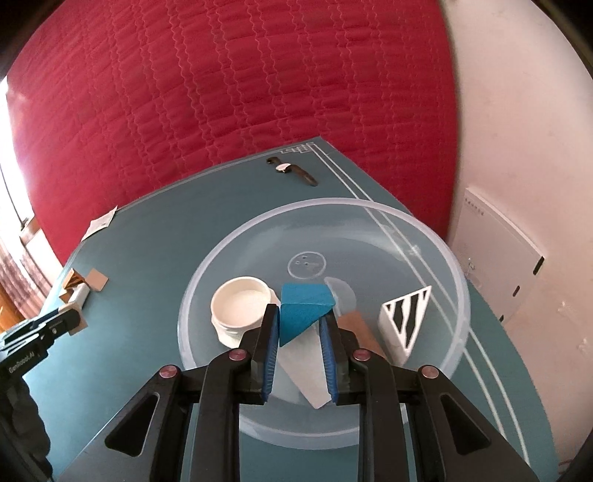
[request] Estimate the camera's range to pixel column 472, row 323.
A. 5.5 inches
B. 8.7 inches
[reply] A. 5.5 inches
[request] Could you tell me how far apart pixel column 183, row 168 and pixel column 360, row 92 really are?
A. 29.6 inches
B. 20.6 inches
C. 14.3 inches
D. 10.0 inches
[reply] B. 20.6 inches
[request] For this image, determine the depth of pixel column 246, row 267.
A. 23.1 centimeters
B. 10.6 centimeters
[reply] A. 23.1 centimeters
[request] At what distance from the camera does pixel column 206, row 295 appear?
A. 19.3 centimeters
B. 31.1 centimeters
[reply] A. 19.3 centimeters
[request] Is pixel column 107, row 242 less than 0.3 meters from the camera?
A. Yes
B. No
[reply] B. No
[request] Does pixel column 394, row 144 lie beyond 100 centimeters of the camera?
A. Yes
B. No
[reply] B. No
